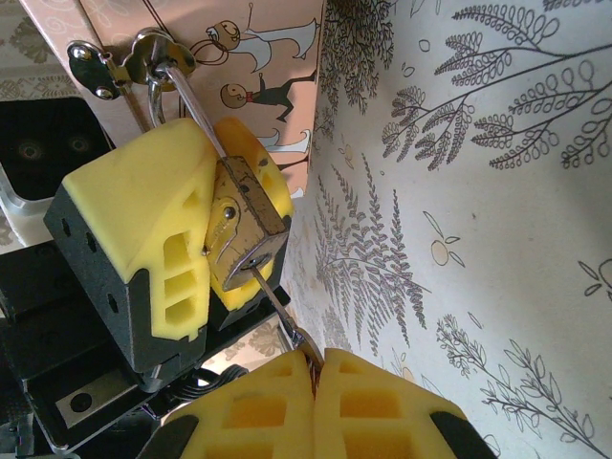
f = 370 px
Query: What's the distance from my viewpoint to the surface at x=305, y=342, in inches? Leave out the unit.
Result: 3.5
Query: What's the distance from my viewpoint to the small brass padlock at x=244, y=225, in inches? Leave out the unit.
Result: 3.7
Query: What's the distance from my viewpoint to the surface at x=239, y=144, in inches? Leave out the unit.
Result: 4.0
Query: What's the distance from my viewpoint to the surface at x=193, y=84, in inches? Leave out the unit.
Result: 5.1
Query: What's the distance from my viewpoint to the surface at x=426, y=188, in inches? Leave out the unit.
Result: 4.4
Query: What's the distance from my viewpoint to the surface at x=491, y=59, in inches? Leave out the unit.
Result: 3.1
